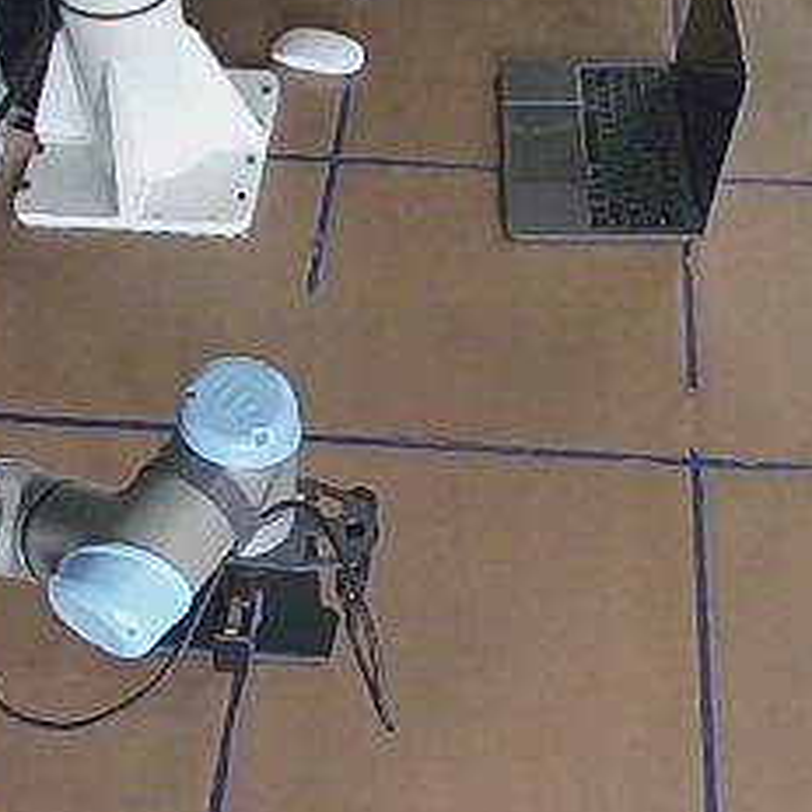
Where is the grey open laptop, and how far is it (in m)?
(614, 152), 1.474 m
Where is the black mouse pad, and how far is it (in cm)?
(257, 614), 99.3 cm
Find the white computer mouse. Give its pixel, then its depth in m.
(320, 50), 1.561 m
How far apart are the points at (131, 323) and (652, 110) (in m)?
0.657
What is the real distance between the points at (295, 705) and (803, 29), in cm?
109.0
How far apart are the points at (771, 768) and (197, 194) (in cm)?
86.5
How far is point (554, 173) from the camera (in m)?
1.455
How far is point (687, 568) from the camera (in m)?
1.168
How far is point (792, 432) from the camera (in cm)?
125.8
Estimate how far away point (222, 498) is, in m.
0.805
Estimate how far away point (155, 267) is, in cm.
138.3
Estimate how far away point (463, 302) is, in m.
1.353
